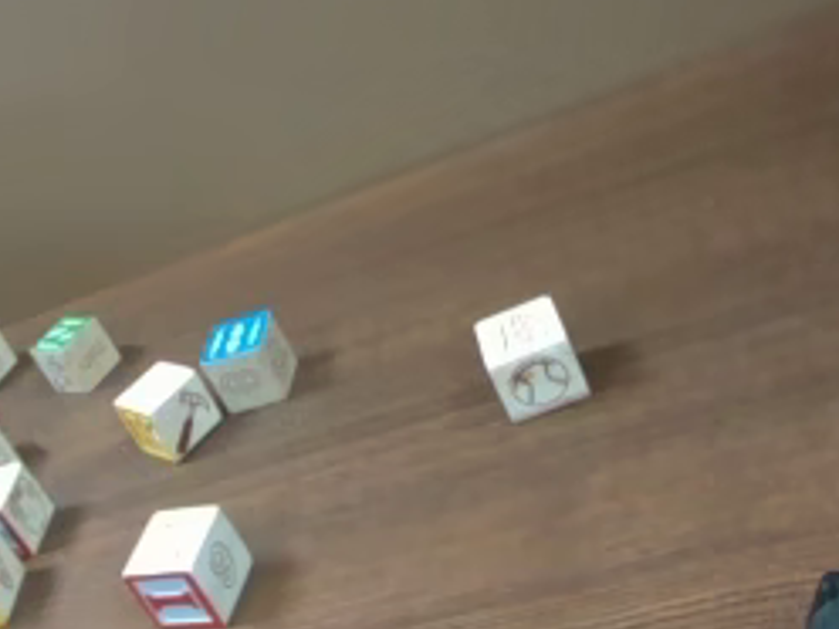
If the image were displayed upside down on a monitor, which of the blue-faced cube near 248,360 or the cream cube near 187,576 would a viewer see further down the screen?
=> the blue-faced cube
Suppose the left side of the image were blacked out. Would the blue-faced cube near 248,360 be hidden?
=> yes
